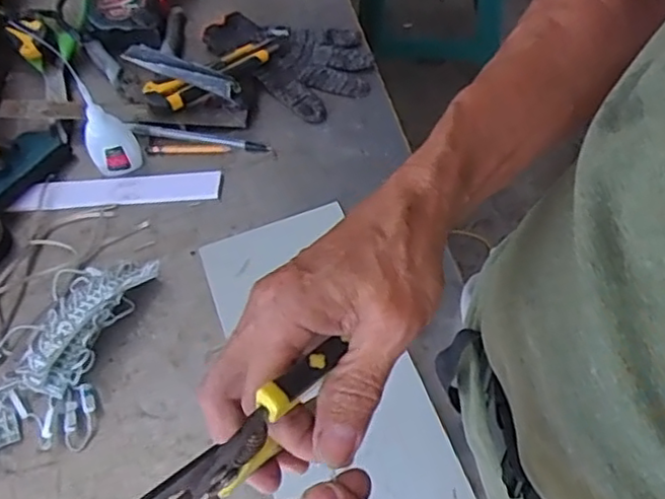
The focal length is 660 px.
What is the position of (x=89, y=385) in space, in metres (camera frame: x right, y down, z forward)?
(-0.195, 0.110, 0.549)

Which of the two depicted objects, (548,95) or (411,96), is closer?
(548,95)

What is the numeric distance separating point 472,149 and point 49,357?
393 millimetres

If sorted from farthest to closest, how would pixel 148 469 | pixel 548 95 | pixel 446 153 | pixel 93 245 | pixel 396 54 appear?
pixel 396 54 > pixel 93 245 > pixel 148 469 > pixel 548 95 > pixel 446 153

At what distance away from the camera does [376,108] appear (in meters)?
0.706

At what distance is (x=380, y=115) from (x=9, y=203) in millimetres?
379

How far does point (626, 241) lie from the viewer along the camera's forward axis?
286 millimetres

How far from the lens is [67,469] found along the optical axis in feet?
1.722

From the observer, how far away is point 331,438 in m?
0.269

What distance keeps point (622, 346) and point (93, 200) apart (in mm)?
532

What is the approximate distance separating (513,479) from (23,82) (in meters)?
0.675

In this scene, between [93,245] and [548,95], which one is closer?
[548,95]

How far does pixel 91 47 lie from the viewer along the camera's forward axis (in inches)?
29.90

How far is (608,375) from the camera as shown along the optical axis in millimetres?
267

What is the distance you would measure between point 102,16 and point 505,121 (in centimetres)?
58.6

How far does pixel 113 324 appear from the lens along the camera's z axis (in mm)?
583

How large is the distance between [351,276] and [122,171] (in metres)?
0.467

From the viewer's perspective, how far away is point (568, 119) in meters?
0.353

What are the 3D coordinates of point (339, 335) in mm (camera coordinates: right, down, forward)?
(3, 36, 276)

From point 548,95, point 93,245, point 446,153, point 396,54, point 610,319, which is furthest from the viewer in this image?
point 396,54

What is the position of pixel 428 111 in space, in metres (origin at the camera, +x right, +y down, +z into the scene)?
(0.244, -0.350, 1.633)

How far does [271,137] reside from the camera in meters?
0.684

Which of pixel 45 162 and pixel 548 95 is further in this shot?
pixel 45 162
